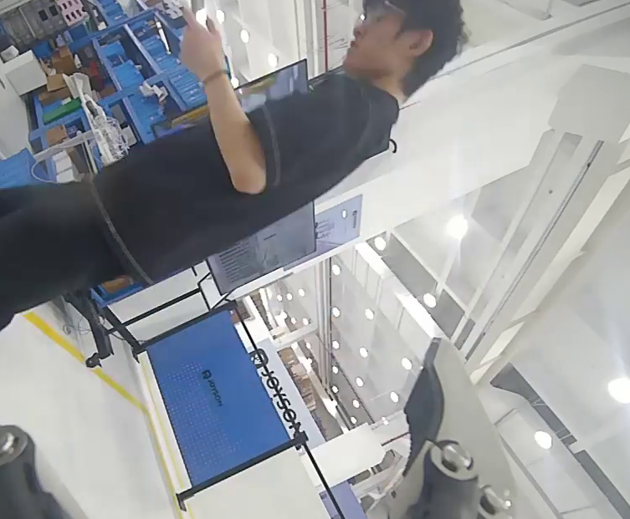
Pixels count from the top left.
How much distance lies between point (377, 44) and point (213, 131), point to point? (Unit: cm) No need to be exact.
Around 43 centimeters.
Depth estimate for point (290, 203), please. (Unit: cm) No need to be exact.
Around 92 centimeters.
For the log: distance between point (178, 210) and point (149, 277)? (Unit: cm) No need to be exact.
Around 17 centimeters.
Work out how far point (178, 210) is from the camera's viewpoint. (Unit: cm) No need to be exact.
Around 83 centimeters.
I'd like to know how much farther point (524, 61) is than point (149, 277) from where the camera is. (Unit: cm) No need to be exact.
Around 243 centimeters.
